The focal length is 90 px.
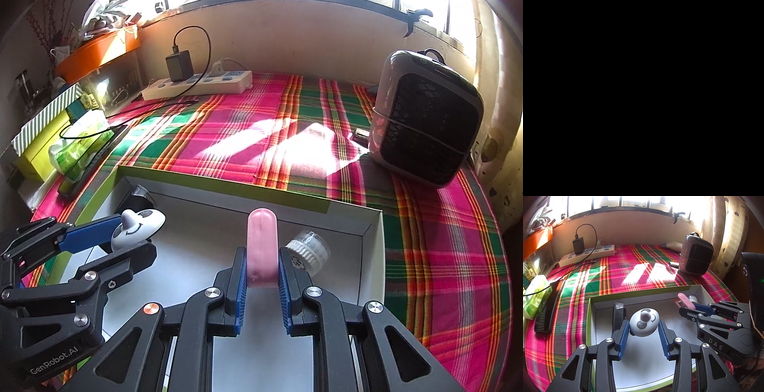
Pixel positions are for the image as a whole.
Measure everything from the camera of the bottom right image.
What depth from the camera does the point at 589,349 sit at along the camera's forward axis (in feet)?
0.214

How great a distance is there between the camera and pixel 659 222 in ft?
1.199

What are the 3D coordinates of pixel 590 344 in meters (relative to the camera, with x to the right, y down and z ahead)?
(-0.069, 0.059, 0.095)

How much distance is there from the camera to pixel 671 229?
0.407 metres

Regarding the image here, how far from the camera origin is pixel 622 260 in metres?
0.292

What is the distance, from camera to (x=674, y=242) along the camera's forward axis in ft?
1.394

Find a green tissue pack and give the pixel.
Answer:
[535, 295]

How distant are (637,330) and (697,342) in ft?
0.391

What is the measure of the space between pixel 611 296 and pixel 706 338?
5.87 inches

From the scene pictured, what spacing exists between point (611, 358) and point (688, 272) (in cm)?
30.0

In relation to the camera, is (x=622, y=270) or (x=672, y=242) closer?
(x=622, y=270)

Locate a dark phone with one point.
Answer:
(548, 307)

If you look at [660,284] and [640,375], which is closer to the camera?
[640,375]

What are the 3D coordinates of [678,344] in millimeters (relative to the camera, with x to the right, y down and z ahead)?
(31, 41, 71)

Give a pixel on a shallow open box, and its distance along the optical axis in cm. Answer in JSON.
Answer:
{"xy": [643, 294], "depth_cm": 16.5}

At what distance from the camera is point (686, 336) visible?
0.470 feet

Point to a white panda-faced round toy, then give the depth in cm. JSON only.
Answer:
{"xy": [644, 322], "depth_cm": 10.8}

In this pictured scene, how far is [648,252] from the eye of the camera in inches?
14.73

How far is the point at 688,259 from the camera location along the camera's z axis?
23.5cm

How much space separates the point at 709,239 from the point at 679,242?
19.7 centimetres
